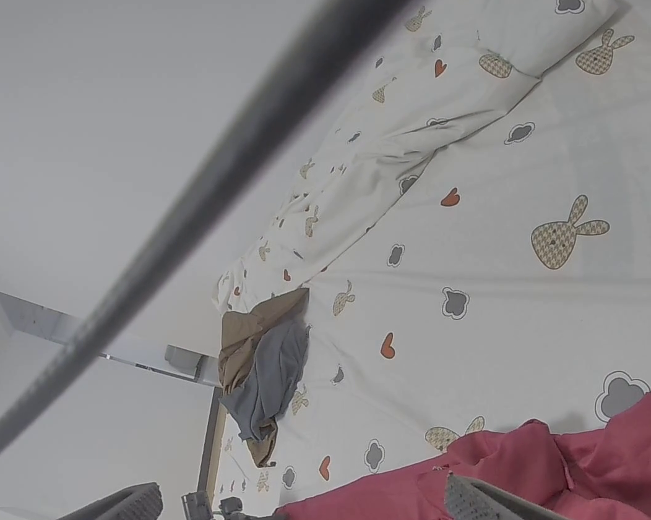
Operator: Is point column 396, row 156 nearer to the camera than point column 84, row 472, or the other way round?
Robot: point column 396, row 156
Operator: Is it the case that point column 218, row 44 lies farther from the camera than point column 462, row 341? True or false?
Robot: true
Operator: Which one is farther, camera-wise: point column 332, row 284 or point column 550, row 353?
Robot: point column 332, row 284
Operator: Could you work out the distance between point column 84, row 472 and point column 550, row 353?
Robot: 347.6 cm
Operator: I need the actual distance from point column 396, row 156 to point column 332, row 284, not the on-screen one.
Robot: 33.3 cm
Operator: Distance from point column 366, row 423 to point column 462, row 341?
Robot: 20.7 cm
